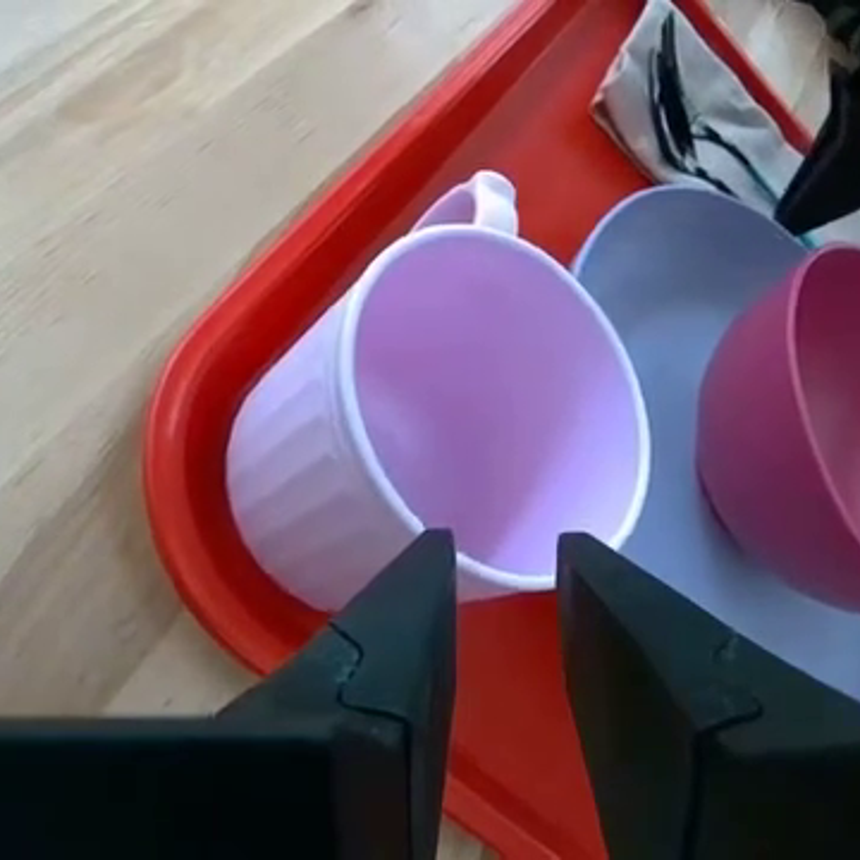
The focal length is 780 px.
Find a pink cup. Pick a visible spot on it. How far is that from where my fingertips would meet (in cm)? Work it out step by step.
Where the fingertips would meet: pixel (518, 571), depth ≈ 11.0 cm
Pink cup: pixel (445, 414), depth ≈ 24.8 cm
Ahead = object depth - fingertip depth = 24.8 - 11.0 = 13.8 cm
Right of the fingertips ≈ -1.1 cm
Down from the fingertips ≈ -2.6 cm
Straight-line distance = √(ahead² + right² + down²) = √(13.8² + (-1.1)² + (-2.6)²) = 14.1 cm
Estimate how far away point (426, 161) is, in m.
0.303
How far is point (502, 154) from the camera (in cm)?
34.3
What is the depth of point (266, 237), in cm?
26.4
